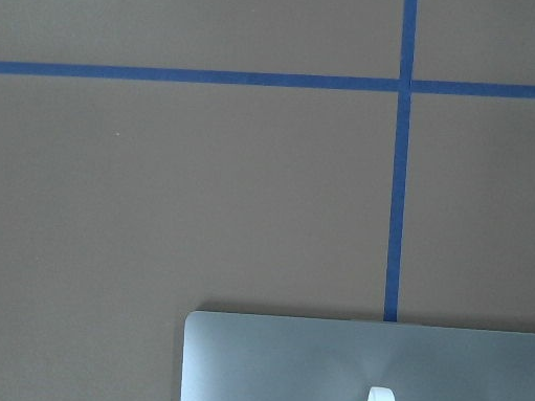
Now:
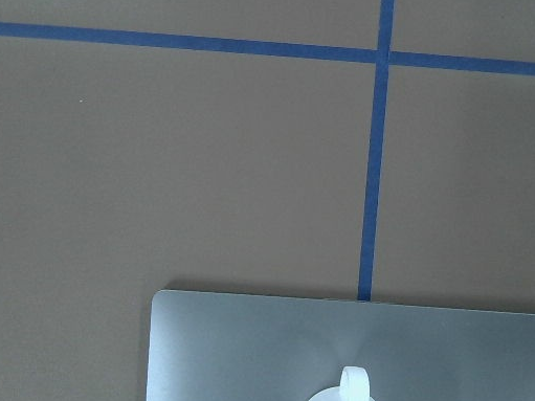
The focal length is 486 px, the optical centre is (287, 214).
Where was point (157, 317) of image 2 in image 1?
[190, 337]
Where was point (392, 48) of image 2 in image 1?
[414, 77]
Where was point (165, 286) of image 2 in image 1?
[198, 307]
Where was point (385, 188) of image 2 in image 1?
[409, 212]
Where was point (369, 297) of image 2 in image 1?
[395, 318]
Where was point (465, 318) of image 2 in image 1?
[491, 340]
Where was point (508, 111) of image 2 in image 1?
[530, 135]
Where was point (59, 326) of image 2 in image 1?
[98, 344]
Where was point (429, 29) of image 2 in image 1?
[450, 57]
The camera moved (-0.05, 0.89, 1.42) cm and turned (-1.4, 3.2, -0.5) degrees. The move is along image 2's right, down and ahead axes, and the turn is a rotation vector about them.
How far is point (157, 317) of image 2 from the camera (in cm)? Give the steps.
Match in image 1: (190, 337)
Lens distortion: small
Corrected for the turn = (190, 337) rotated by (1.4, -3.2, 0.5) degrees = (161, 325)
Disparity in y = 325 - 317 = 8 px, too small to triangulate
Depth ~ 35.8 cm
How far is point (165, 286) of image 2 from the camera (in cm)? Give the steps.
Match in image 1: (198, 307)
Lens distortion: small
Corrected for the turn = (198, 307) rotated by (1.4, -3.2, 0.5) degrees = (169, 295)
Disparity in y = 295 - 286 = 9 px, too small to triangulate
Depth ~ 36.8 cm
